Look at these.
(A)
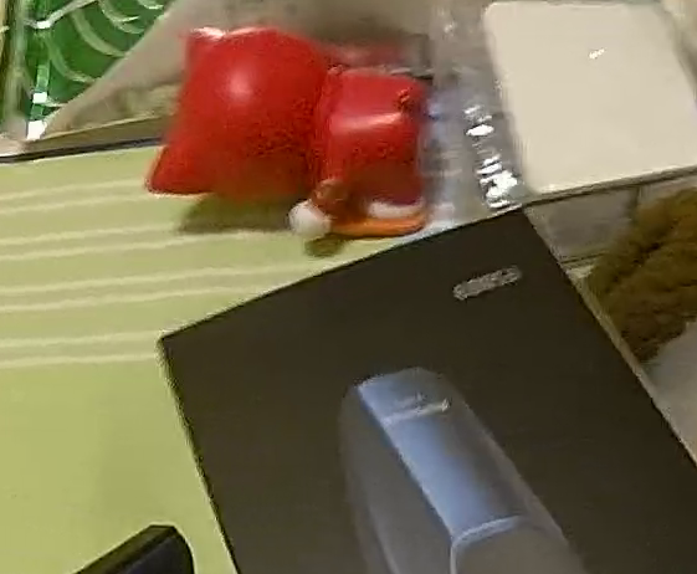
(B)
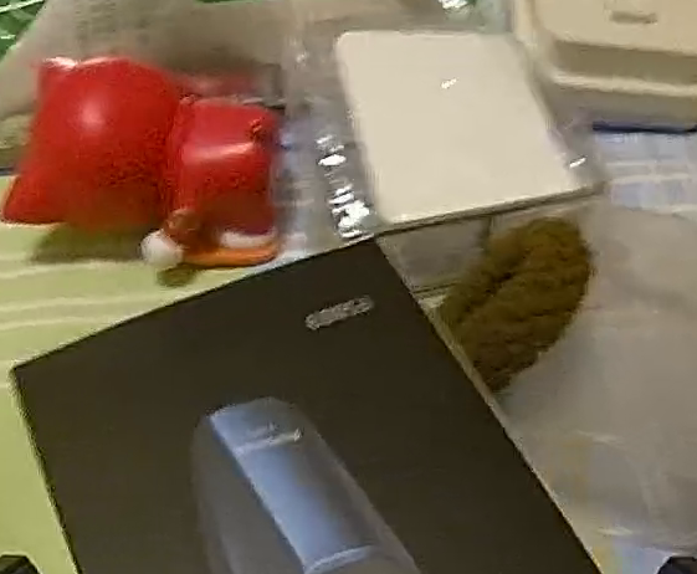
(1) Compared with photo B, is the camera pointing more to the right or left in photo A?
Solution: left
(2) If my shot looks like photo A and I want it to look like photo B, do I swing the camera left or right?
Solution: right
